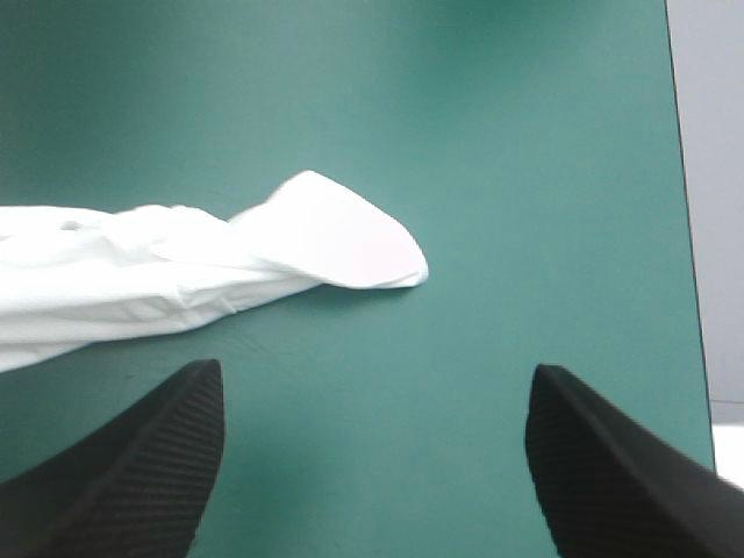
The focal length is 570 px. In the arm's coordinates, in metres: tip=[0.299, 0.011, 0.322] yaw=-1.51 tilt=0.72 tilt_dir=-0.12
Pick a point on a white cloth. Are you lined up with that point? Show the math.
White cloth: at (88, 276)
Where the gripper would land if it went straight down: (307, 439)
Gap right in the picture ≈ -0.136 m
Gap up in the picture ≈ 0.091 m
Picture right, in the arm's axes = (cos(yaw), sin(yaw)) = (cos(-1.51), sin(-1.51)) = (0.061, -0.998)
Picture up, in the arm's axes = (-sin(yaw), cos(yaw)) = (0.998, 0.061)
Move = gap right × picture right + gap up × picture up = -0.136 × (0.061, -0.998) + 0.091 × (0.998, 0.061) = (0.083, 0.141) m
Target = tip + move = (0.299, 0.011) + (0.083, 0.141) = (0.382, 0.152) m
Distance to move = √(0.083² + 0.141²) = 0.164 m
Lined up (within 0.02 m)? 0.164 ≥ 0.02, so no
